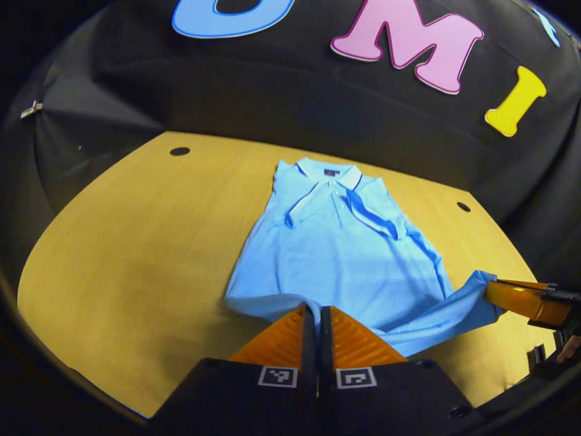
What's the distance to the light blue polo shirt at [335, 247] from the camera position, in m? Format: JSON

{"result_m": 0.340}

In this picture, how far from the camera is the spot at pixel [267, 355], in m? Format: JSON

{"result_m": 0.083}

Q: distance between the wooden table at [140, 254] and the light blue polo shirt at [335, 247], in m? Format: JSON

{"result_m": 0.303}

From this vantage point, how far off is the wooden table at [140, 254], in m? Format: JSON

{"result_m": 0.278}

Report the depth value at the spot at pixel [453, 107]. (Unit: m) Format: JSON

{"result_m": 0.395}

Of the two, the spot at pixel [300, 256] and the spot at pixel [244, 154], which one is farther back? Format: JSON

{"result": "spot at pixel [244, 154]"}

